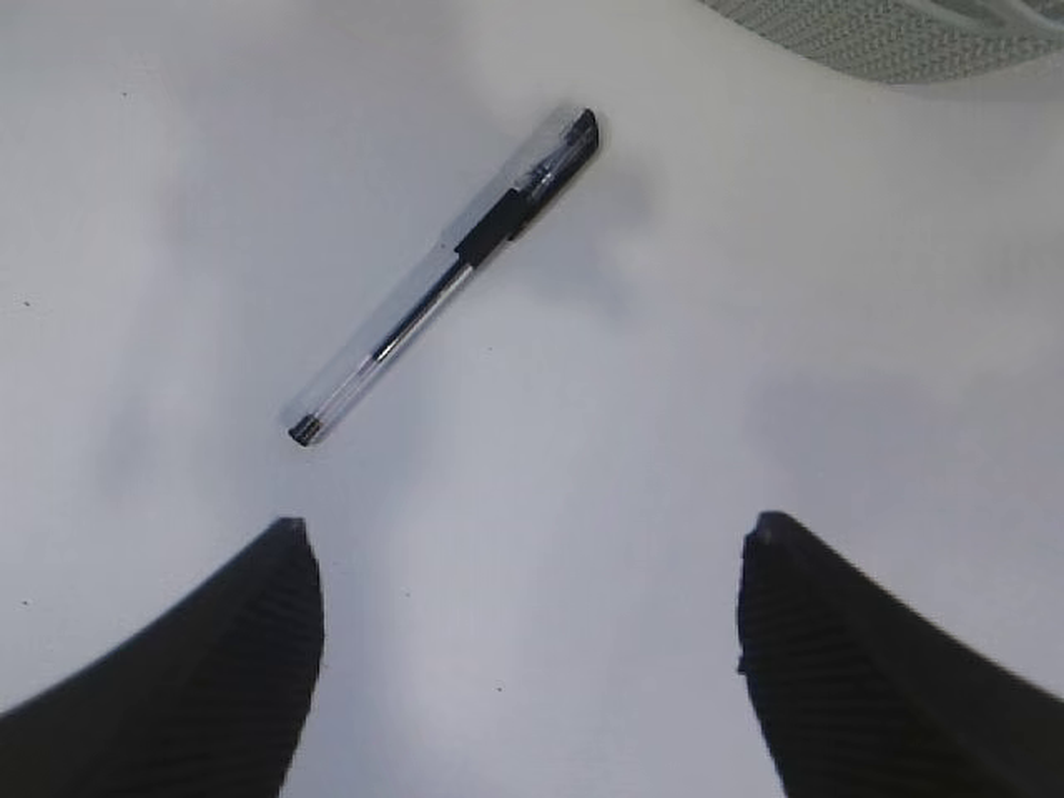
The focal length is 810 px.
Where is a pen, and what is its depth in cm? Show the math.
Pixel: (556, 153)
Opposite edges: (293, 439), (593, 112)
Apparent size = √((593 - 293)² + (439 - 112)²) = 444 px
True size ≈ 15.0 cm
Distance from the camera = focal length × true size / apparent size = 810 × 15.0 / 444 = 27.4 cm
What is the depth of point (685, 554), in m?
0.296
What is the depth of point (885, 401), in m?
0.306
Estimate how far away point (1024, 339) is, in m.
0.313
